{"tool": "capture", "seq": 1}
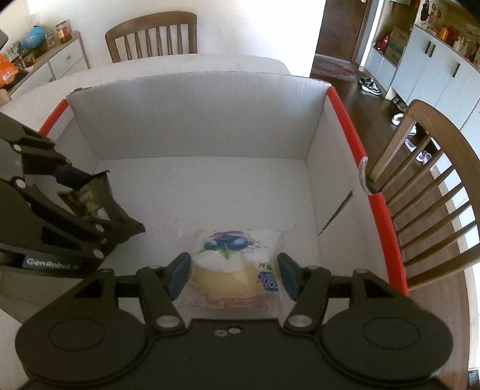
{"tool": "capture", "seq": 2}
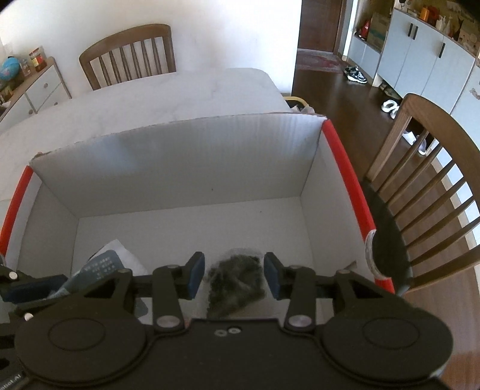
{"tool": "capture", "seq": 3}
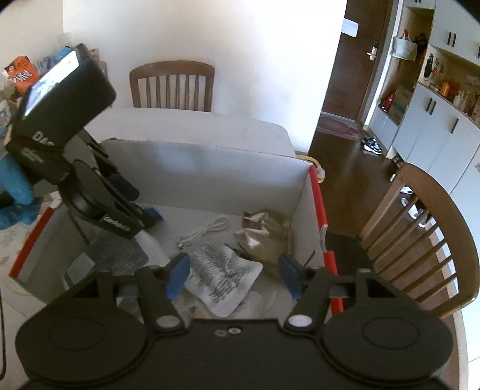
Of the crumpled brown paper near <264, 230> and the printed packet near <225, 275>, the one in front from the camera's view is the printed packet.
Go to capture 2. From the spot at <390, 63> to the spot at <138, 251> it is 2389 mm.
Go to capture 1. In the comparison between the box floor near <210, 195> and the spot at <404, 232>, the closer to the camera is the box floor near <210, 195>.
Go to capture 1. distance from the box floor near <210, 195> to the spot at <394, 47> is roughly 2591 mm
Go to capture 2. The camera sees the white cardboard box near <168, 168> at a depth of 185 mm.
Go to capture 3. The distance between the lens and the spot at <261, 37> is 872 mm.
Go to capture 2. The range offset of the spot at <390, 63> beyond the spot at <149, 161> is 1207 mm.
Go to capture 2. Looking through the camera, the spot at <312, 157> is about 185 mm away.
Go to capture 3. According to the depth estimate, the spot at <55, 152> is 101 mm from the camera.
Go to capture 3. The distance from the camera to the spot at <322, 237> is 189 mm.
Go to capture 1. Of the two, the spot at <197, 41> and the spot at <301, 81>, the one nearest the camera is the spot at <301, 81>.
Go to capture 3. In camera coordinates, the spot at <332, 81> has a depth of 2284 mm.
